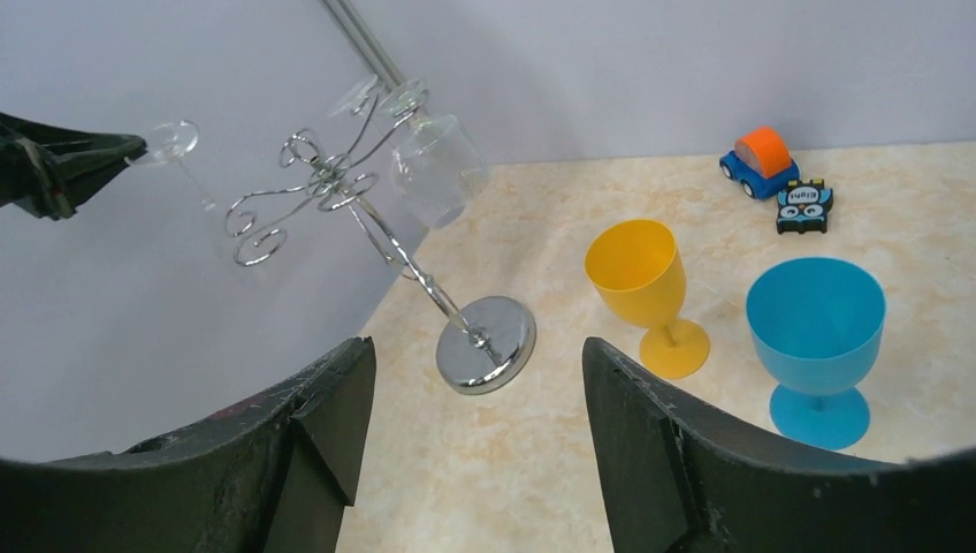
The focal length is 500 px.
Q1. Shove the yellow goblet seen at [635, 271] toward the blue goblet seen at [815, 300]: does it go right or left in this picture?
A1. right

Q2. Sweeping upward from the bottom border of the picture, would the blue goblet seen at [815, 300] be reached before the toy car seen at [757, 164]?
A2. yes

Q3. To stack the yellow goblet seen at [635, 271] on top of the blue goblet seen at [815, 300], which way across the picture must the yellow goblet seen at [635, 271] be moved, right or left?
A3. right

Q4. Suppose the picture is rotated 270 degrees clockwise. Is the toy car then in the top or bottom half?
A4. top

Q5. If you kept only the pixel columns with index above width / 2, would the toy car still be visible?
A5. yes

